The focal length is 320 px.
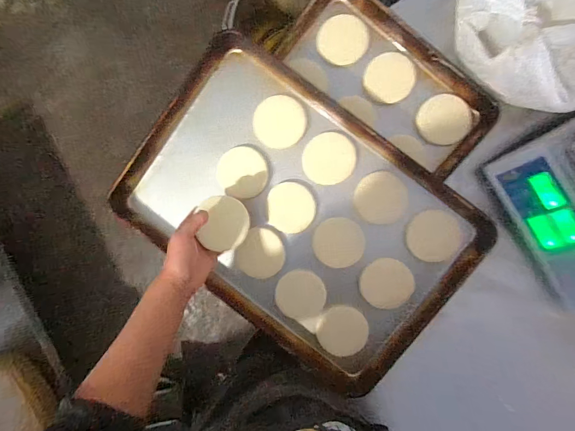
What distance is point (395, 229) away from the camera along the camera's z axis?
0.590 meters

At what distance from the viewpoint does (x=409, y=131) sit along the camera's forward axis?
0.617m

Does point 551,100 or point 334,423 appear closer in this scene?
point 334,423

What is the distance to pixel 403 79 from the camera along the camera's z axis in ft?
1.958

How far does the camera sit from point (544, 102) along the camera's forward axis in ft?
1.762

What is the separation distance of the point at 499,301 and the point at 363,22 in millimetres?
653

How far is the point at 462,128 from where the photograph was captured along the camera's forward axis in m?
0.602

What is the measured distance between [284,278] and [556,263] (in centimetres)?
51.0

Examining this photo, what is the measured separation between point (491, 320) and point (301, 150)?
0.575m

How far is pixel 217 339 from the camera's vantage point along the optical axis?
1.820 feet

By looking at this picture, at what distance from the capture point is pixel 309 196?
600mm

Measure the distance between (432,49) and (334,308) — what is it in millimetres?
524

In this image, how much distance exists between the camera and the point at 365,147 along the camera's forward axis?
1.871ft

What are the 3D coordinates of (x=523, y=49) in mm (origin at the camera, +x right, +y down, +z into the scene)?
(398, -280, 534)

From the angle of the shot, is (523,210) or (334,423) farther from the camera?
(523,210)

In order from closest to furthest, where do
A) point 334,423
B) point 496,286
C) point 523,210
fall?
1. point 334,423
2. point 523,210
3. point 496,286

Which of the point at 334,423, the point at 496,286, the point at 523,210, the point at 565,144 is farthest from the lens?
the point at 496,286

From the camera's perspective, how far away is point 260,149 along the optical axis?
0.608 metres

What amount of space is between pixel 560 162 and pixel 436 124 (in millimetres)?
206

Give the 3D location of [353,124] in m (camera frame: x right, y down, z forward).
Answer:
(0.120, -0.164, 0.575)

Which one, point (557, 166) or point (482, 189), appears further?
point (482, 189)

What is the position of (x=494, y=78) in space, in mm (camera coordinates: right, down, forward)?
(380, -251, 581)

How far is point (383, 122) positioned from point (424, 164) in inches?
4.53
